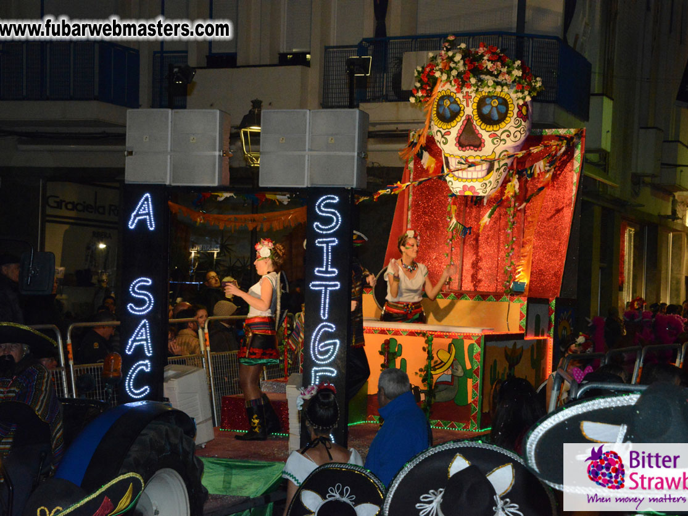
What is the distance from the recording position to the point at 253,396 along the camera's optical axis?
28.5 feet

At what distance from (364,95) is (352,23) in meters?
1.60

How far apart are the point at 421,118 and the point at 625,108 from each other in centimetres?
862

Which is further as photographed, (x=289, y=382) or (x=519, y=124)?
(x=519, y=124)

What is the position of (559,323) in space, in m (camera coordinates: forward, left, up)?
(11.31, -2.74, -0.84)

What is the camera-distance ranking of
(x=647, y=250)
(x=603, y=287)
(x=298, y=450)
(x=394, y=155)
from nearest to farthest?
(x=298, y=450) < (x=394, y=155) < (x=603, y=287) < (x=647, y=250)

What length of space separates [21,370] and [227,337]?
20.1ft

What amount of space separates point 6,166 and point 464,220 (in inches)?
420

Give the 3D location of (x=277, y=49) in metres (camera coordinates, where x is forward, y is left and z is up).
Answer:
(17.49, 1.30, 4.08)

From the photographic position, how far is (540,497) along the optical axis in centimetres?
349

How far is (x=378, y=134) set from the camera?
1676 centimetres

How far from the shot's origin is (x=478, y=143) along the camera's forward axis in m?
11.1

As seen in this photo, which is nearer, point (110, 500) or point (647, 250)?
point (110, 500)

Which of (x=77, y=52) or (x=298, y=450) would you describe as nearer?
(x=298, y=450)

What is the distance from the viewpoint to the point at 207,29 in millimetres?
17651

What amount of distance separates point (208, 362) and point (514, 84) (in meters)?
5.00

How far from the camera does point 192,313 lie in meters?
11.6

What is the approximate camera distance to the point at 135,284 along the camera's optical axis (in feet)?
26.4

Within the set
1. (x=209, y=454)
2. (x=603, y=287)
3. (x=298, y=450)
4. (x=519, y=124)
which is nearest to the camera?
(x=298, y=450)

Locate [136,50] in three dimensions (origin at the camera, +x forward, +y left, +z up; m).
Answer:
(17.95, 4.16, 4.15)

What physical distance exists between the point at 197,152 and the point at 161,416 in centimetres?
302

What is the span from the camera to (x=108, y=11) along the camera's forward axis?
1818 cm

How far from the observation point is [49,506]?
4369mm
